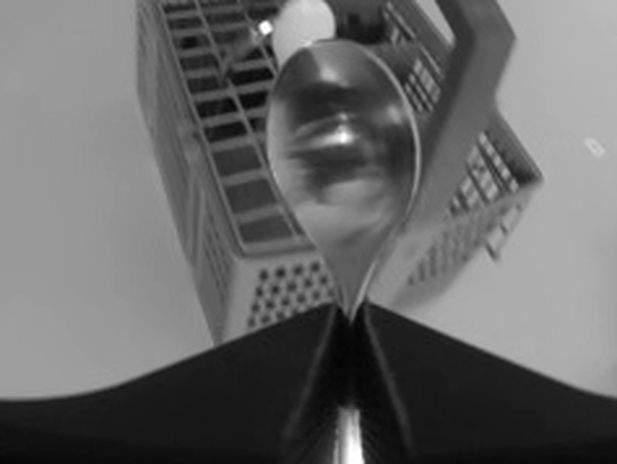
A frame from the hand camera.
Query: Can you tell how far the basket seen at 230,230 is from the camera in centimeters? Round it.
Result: 23 cm
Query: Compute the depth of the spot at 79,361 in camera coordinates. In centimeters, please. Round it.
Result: 29 cm
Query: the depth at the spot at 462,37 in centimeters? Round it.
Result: 17 cm
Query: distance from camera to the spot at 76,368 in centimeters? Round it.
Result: 29 cm
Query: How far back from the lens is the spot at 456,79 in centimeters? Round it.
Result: 17 cm
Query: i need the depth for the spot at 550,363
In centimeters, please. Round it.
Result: 34 cm
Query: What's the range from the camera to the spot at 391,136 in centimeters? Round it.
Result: 11 cm
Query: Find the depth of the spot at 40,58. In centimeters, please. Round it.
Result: 40 cm
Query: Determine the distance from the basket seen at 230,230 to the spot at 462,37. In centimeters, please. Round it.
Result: 12 cm
